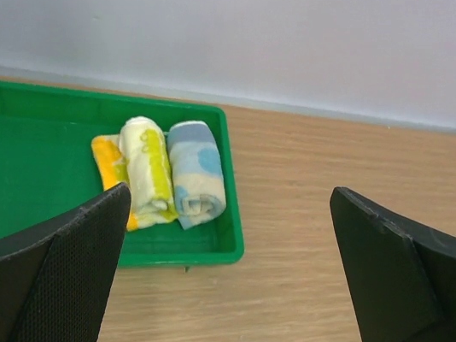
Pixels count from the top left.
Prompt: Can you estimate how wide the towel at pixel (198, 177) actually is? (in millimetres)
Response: 66 millimetres

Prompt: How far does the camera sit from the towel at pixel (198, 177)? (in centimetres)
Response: 42.7 centimetres

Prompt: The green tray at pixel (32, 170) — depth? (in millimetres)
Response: 435 millimetres

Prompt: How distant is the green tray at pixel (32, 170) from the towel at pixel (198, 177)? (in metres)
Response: 0.219 metres

